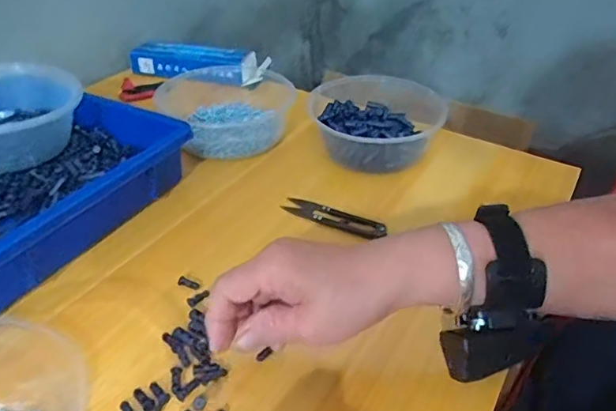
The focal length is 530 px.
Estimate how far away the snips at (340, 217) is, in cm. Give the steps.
Edges: (287, 205), (386, 235)
Physical span ~ 9.3 cm
Span in the image = sqrt((386 - 287)**2 + (235 - 205)**2) = 103 px
Distance from the camera = focal length * physical span / span in the image = 530 * 9.3 / 103 = 47.9 cm
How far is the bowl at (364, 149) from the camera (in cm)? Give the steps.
Edges: (308, 113), (448, 113)
Physical span ~ 14.7 cm
Span in the image = 448 - 308 = 140 px
Distance from the camera = focal length * physical span / span in the image = 530 * 14.7 / 140 = 55.6 cm
